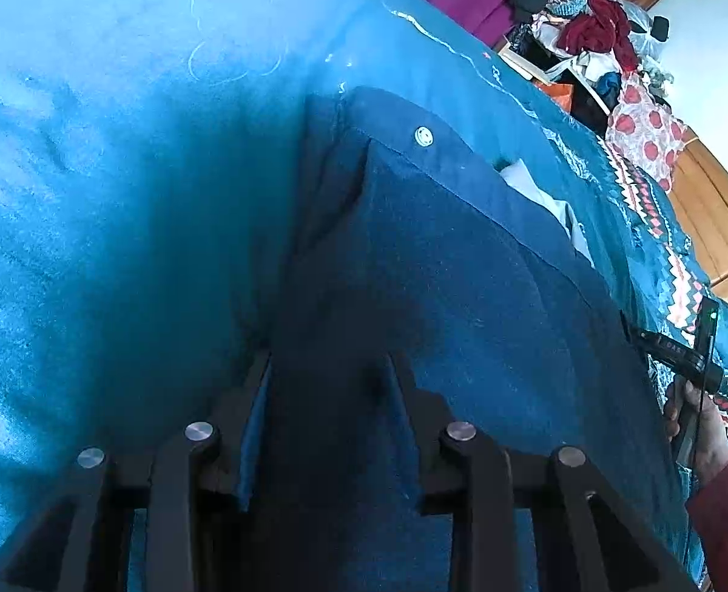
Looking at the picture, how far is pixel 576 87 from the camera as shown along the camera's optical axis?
1172 mm

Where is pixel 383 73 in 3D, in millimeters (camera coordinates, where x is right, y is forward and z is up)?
(20, 283, 192)

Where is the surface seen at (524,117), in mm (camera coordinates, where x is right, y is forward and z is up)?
(275, 533, 291)

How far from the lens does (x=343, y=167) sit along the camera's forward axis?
166 mm

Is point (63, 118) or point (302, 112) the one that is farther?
point (302, 112)

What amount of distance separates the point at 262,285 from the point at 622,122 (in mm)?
1559

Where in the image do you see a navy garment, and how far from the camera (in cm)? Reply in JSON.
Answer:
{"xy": [460, 275], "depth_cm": 16.6}

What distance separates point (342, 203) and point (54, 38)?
0.17 m

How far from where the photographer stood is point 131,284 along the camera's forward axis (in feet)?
0.32

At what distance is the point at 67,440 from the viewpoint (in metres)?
0.07

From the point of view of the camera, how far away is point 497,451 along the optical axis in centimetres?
7.3

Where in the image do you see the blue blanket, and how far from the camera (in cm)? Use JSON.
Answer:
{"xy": [65, 136], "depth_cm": 9.5}

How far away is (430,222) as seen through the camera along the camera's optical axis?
0.17 m

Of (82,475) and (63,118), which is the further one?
(63,118)

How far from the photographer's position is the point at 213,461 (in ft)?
0.23

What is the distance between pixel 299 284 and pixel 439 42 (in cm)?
56.1

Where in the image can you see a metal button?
(423, 137)

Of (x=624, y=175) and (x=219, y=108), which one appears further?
(x=624, y=175)

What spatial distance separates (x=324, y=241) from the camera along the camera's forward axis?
0.481 feet

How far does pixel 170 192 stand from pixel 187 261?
28 millimetres
